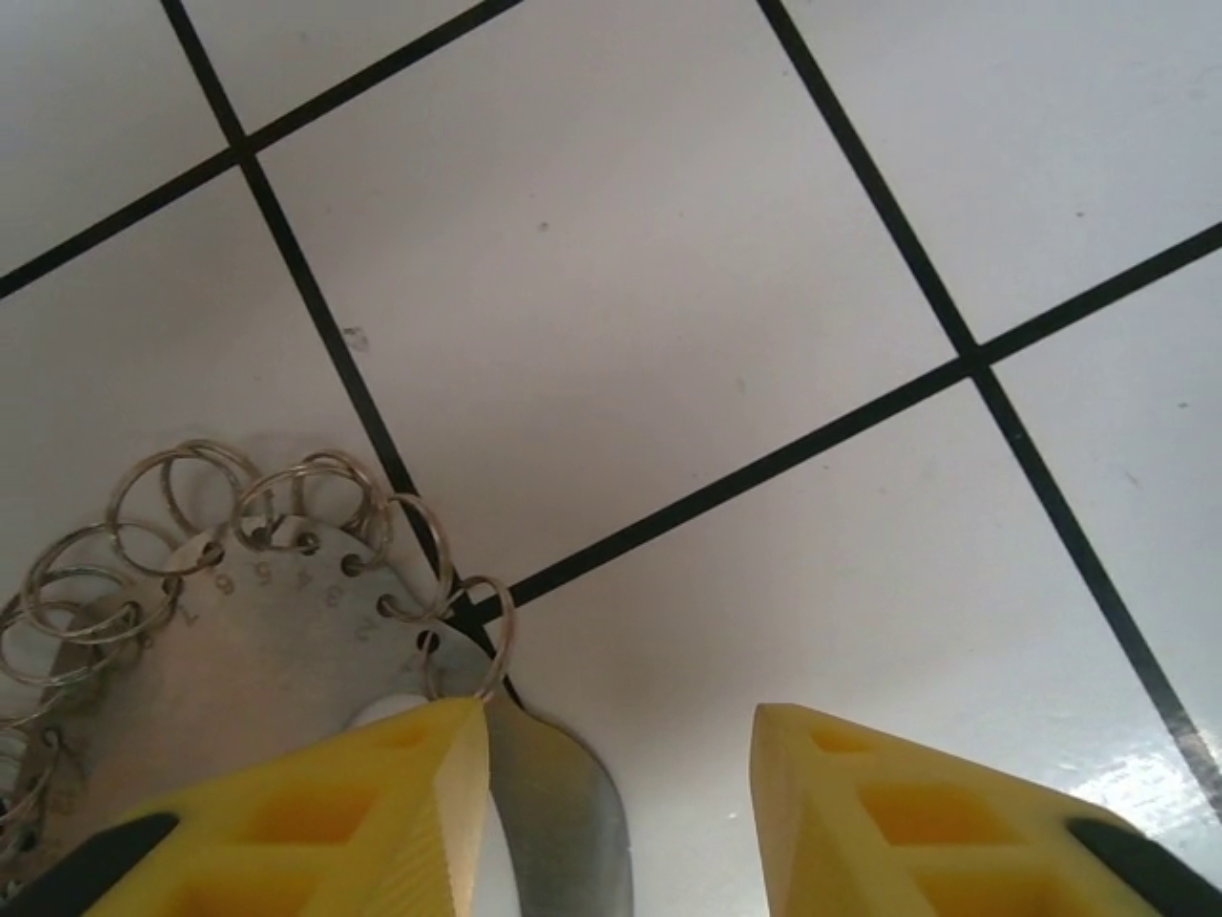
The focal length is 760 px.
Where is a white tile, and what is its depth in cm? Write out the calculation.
Pixel: (596, 234)
Edges: (368, 372), (827, 134)
Span in pixels = √((827 − 368)² + (372 − 134)²) = 517 px
Real span ≈ 9.4 cm
Distance = focal length × real span ÷ span in pixels = 760 × 9.4 ÷ 517 = 13.8 cm
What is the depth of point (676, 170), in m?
0.136
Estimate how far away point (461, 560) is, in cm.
13.7
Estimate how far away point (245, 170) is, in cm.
14.5
